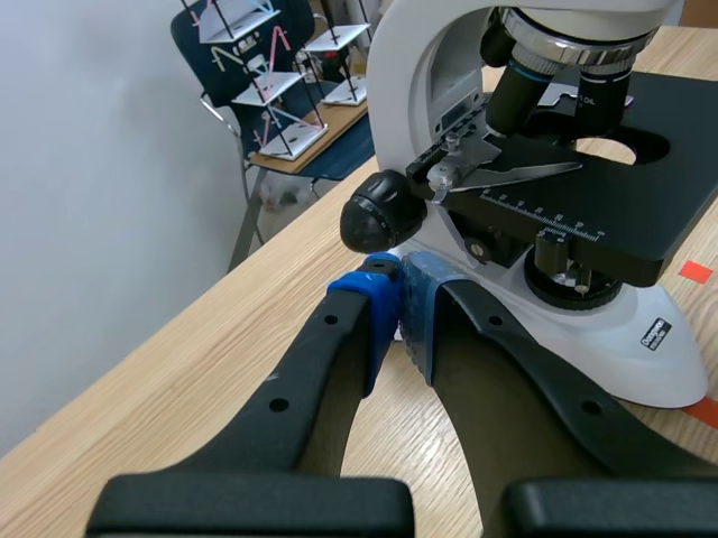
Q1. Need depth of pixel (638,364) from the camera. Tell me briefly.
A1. Seen from the camera, pixel (638,364) lies at a depth of 278 mm.

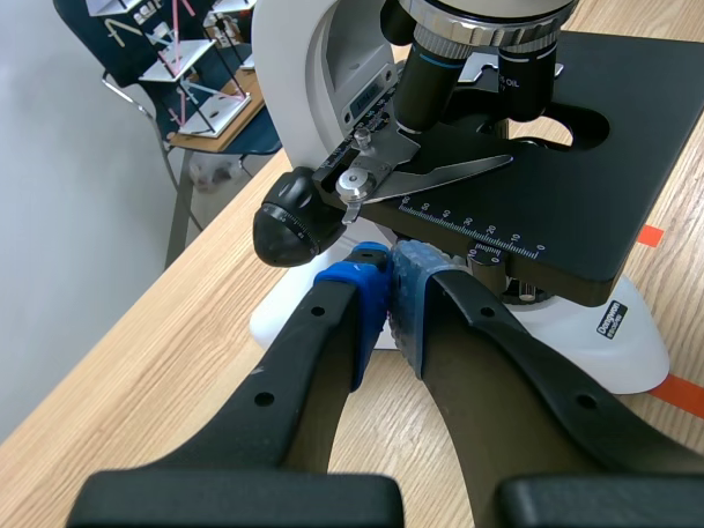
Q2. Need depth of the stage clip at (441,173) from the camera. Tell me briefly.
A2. Seen from the camera, the stage clip at (441,173) lies at a depth of 196 mm.

